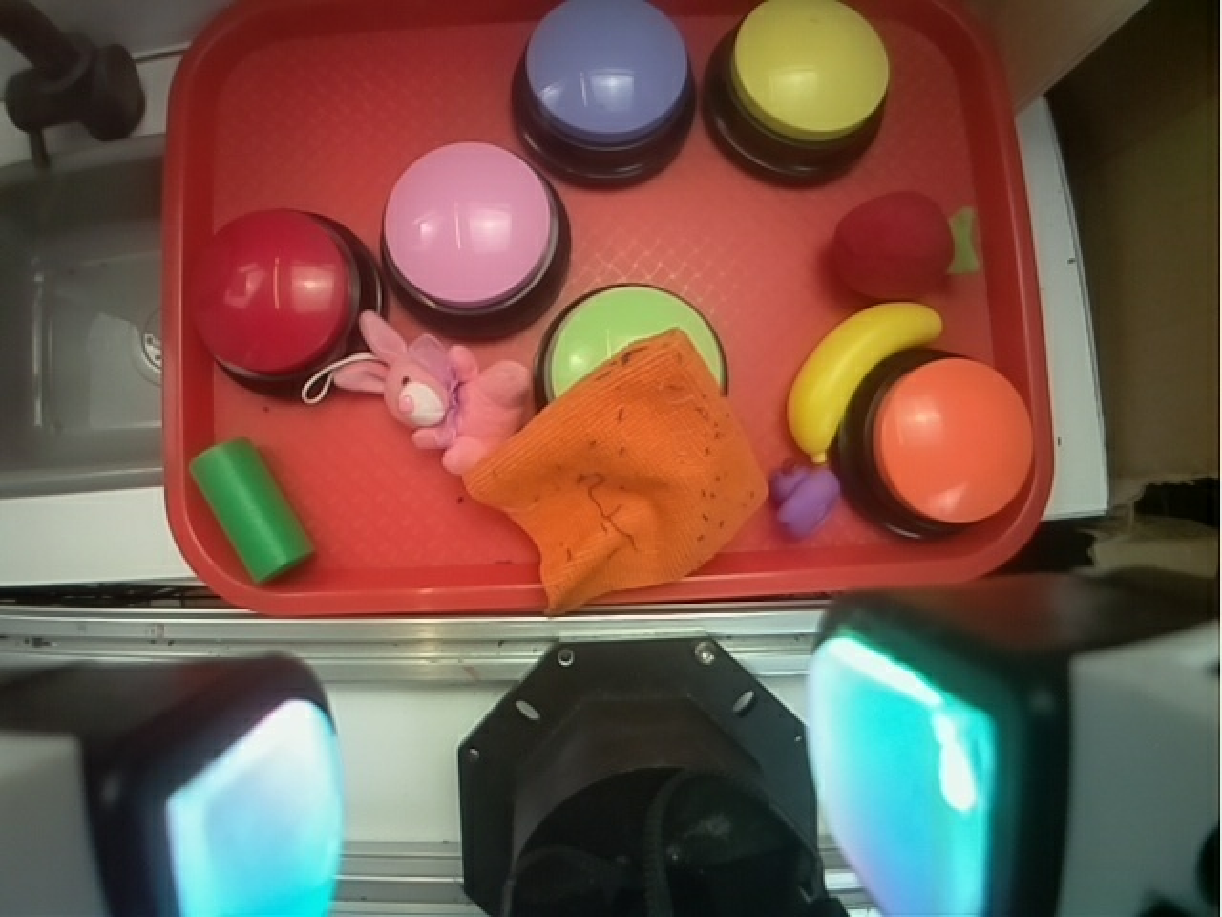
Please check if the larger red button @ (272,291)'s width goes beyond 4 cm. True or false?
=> True
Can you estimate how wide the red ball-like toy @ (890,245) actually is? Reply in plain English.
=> Edge to edge, the red ball-like toy @ (890,245) spans 5.1 cm.
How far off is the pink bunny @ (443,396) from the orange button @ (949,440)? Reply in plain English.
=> In the real scene, the orange button @ (949,440) and the pink bunny @ (443,396) are separated by 21.3 cm, point to point.
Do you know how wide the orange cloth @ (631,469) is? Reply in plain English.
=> In reality, the orange cloth @ (631,469) is 9.7 cm wide.
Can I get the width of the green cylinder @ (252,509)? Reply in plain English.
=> The green cylinder @ (252,509) is roughly 3.0 cm across.
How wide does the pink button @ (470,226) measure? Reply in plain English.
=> For the pink button @ (470,226), the width is 7.4 cm.
